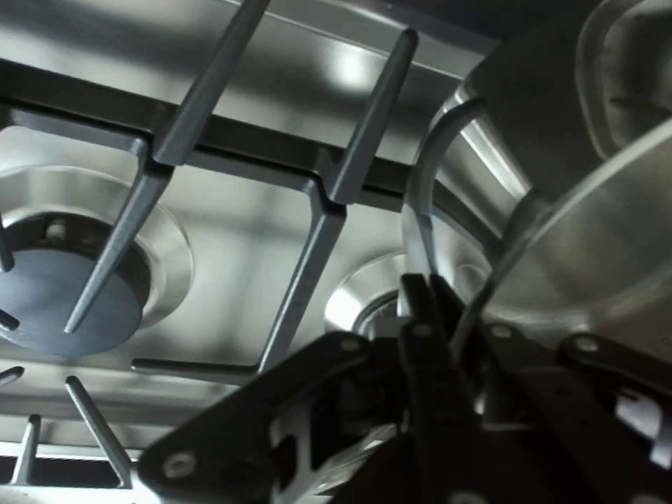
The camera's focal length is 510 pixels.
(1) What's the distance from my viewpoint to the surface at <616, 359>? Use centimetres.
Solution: Around 11.4 centimetres.
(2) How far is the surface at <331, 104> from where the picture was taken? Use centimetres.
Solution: I'd say 30.5 centimetres.
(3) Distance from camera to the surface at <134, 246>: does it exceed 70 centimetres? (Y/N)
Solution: N
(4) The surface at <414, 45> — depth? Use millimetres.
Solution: About 192 millimetres.
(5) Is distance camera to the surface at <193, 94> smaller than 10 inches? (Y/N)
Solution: Y
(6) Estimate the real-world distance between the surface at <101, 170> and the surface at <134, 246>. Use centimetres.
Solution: It's about 4.8 centimetres.
